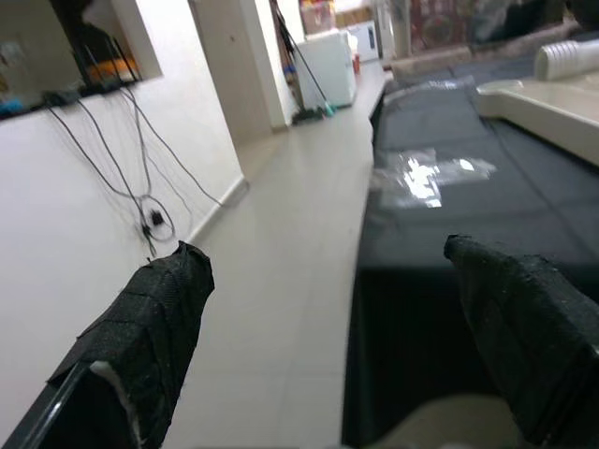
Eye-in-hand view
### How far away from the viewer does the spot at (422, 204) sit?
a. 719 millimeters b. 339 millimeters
b

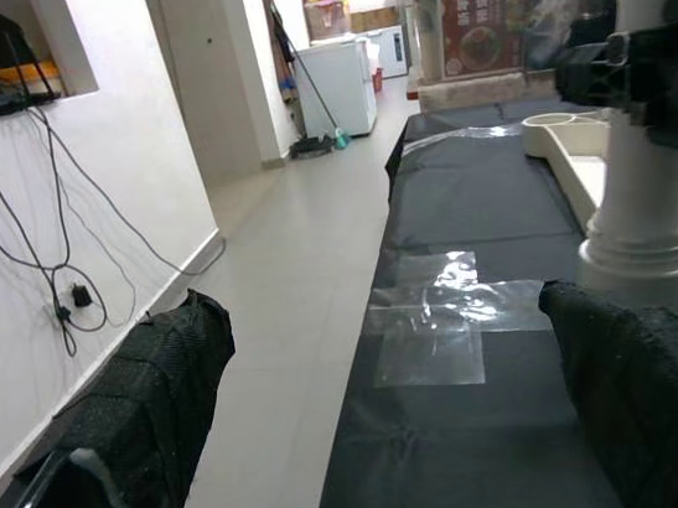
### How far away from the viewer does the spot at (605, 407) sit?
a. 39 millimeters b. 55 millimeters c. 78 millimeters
c

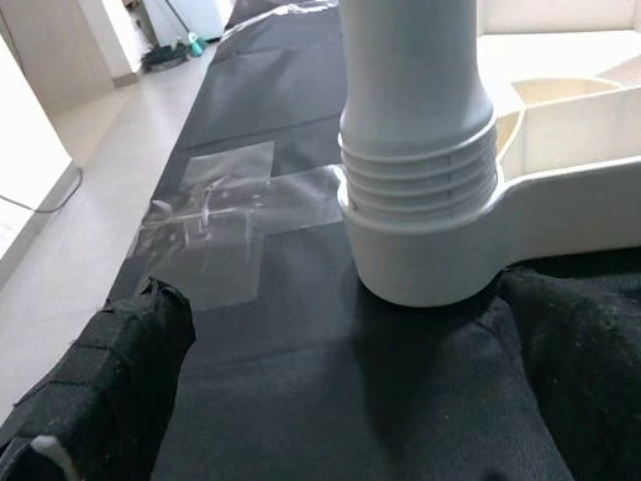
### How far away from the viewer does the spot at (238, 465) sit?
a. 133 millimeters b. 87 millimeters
a

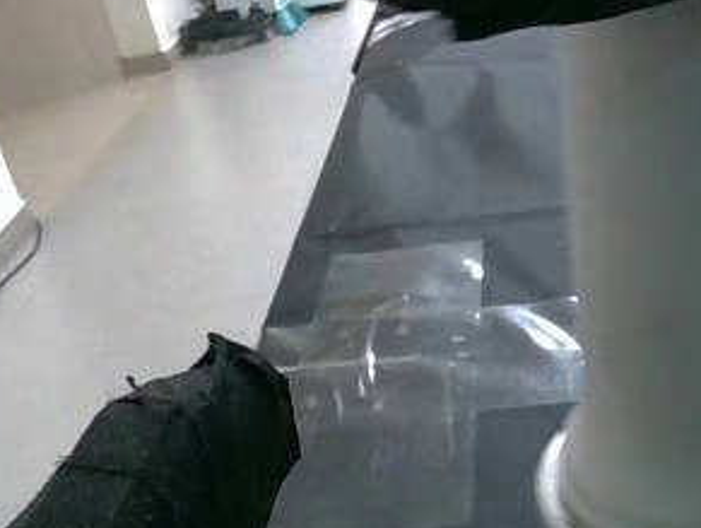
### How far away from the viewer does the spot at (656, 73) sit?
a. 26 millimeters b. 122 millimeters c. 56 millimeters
b

